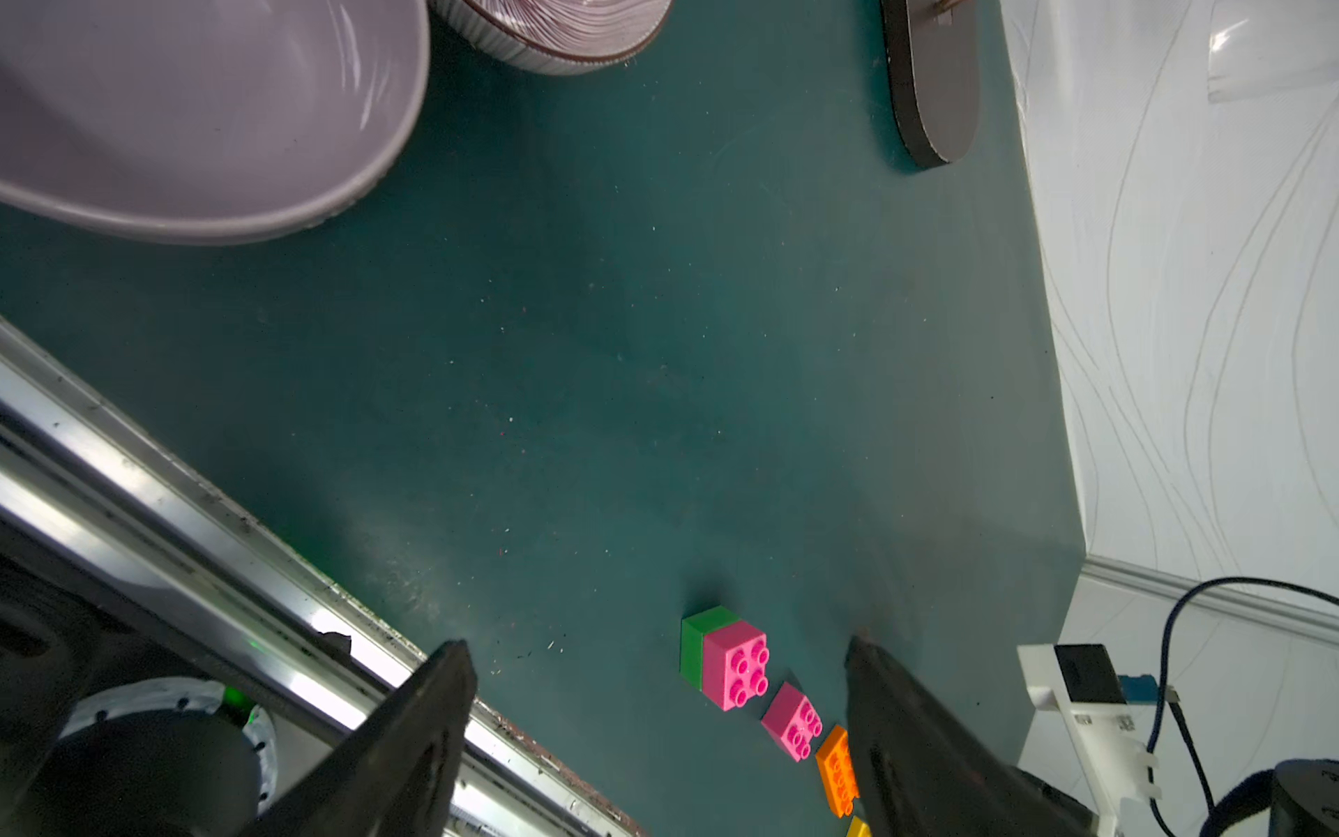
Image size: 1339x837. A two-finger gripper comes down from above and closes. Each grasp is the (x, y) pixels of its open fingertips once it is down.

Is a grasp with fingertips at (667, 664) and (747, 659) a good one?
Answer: Yes

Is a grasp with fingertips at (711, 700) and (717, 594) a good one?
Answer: Yes

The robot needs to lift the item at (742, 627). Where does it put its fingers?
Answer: [[683, 718], [743, 582]]

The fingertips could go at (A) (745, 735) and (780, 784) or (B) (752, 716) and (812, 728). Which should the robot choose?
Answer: B

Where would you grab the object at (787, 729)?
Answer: [[765, 756], [806, 684]]

